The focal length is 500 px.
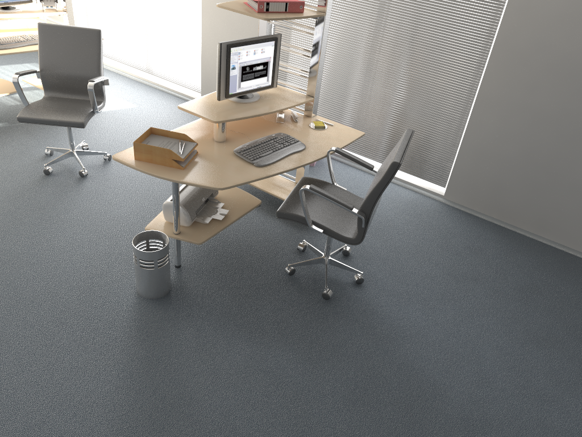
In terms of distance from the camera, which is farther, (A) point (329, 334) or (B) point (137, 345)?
(A) point (329, 334)

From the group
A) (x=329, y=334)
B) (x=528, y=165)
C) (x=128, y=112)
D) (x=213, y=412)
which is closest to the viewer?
(x=213, y=412)

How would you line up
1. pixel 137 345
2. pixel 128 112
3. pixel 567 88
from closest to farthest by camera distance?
pixel 137 345, pixel 567 88, pixel 128 112

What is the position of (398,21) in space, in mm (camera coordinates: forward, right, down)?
(4020, 854, -1566)

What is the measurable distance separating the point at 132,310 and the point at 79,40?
2290mm

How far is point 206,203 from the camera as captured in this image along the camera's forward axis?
3456 mm

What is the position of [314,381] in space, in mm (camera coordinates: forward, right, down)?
(2704, 127, 873)

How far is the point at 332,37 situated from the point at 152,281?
268 centimetres

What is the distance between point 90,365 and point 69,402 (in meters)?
0.23

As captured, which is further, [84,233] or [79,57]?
[79,57]

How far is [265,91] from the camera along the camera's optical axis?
12.0 ft

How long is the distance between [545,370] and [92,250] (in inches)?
115

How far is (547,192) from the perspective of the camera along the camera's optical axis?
387cm

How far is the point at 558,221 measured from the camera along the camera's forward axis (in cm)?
392

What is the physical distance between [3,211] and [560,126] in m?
4.05

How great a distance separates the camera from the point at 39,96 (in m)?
5.29

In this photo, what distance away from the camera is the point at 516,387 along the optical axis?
2.81 m

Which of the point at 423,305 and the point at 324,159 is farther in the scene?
the point at 324,159

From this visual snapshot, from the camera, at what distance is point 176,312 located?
9.86 feet

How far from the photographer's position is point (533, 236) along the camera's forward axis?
13.3ft

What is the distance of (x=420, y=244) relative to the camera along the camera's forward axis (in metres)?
3.83

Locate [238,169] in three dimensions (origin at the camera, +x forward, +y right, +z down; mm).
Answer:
(3010, -314, -294)

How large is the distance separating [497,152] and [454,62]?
0.78 m
